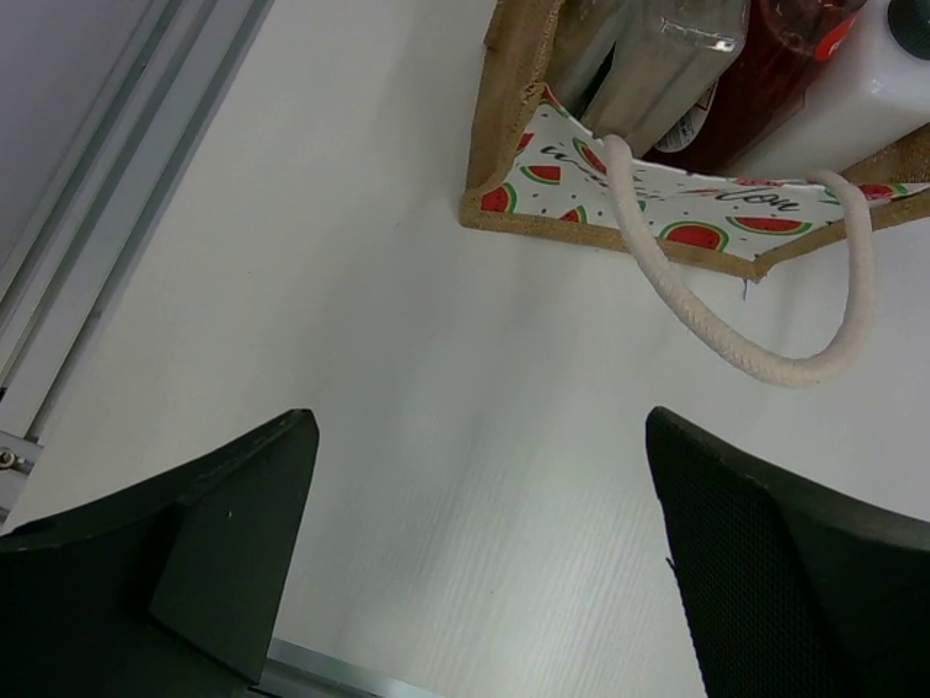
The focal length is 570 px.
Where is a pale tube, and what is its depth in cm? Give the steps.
Pixel: (653, 71)
Edges: (616, 44), (713, 86)
Apparent size = sqrt((713 - 616)^2 + (86 - 44)^2) = 106 px
Actual size ≈ 5.1 cm
Depth = focal length * actual size / apparent size = 570 * 5.1 / 106 = 27.4 cm
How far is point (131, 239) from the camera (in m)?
0.35
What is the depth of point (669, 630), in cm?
36.4
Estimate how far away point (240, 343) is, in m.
0.35
